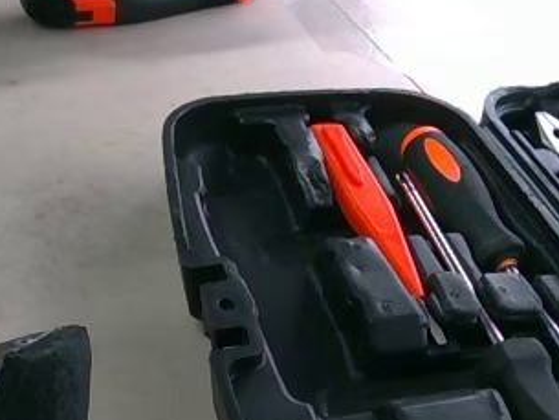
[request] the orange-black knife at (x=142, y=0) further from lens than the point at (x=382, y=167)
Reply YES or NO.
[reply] YES
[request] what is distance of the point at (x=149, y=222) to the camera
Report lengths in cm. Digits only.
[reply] 30.1
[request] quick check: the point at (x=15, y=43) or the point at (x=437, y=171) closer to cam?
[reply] point at (x=437, y=171)
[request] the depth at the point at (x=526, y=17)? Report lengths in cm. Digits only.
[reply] 51.8
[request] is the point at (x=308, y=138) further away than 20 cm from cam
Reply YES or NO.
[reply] YES
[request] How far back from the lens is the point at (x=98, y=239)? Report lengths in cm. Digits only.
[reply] 28.9
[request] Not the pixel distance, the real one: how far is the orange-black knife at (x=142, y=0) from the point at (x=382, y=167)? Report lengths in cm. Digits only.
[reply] 19.3
